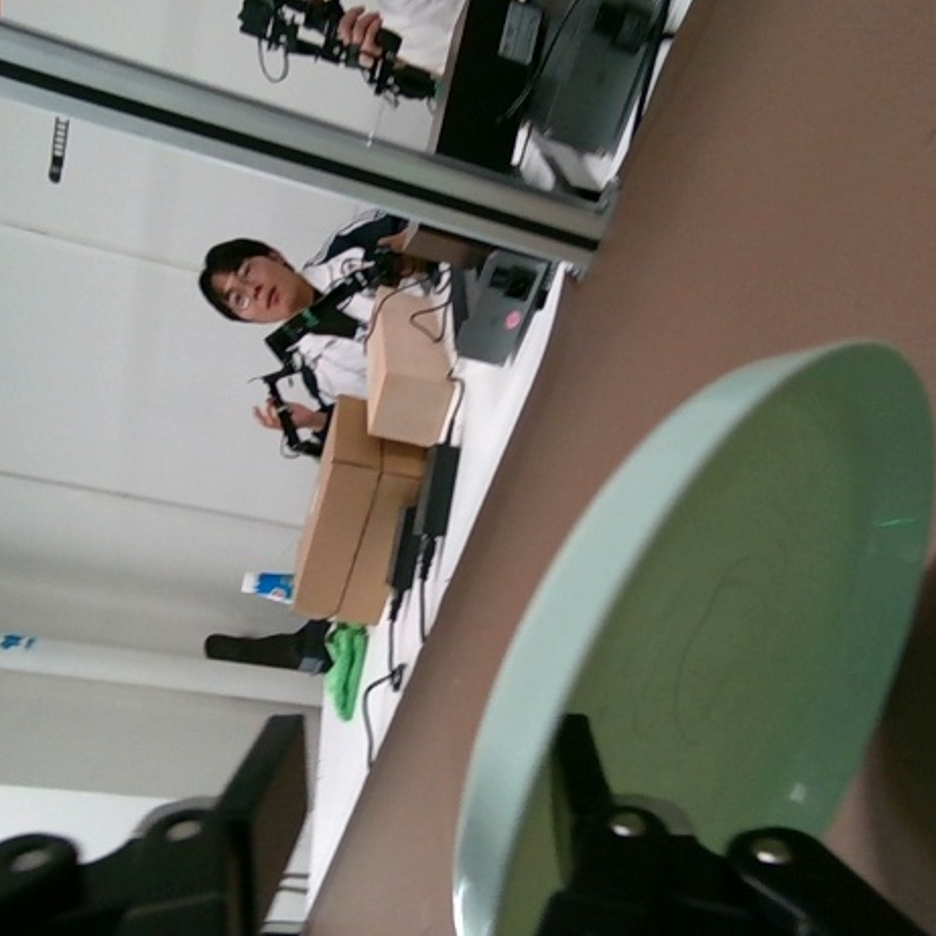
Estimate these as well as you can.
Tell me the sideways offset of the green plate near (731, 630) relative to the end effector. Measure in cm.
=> 8 cm to the right
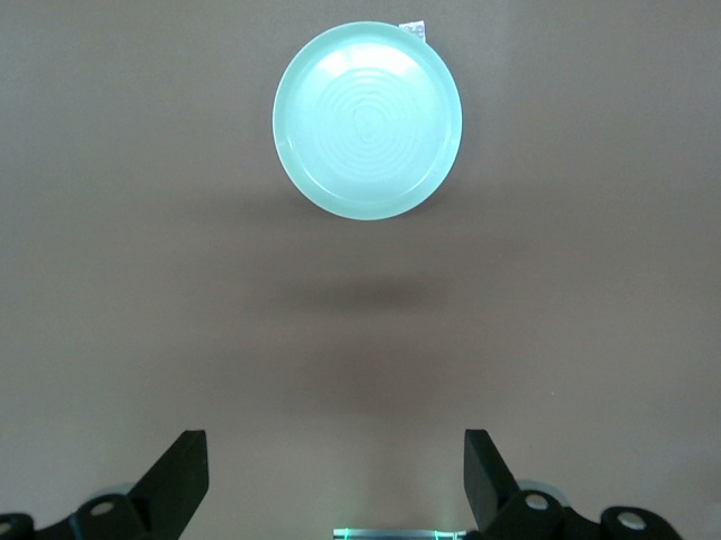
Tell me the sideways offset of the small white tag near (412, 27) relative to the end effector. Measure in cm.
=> 6 cm to the right
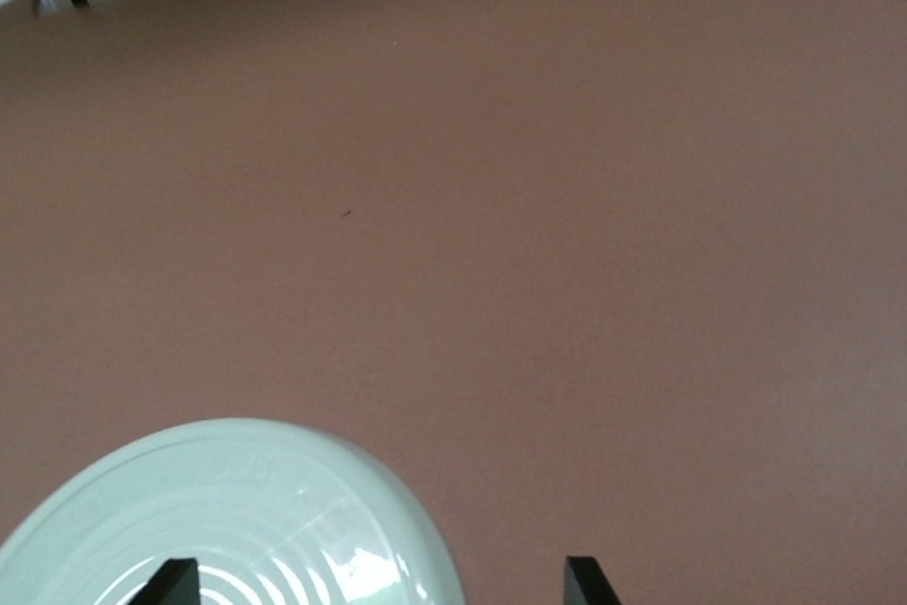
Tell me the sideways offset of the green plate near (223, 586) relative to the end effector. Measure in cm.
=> 6 cm to the left
